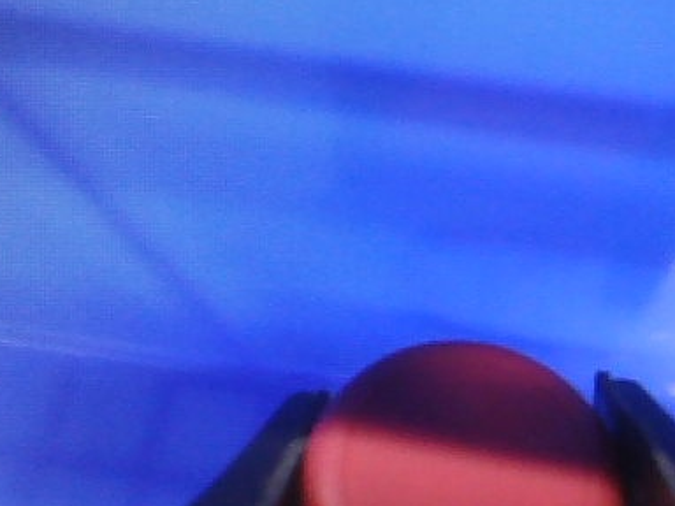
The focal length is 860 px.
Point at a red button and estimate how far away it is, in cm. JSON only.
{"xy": [464, 503], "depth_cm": 9.1}
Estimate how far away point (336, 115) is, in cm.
10.1
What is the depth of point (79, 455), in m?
0.19
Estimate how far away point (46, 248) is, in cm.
14.9
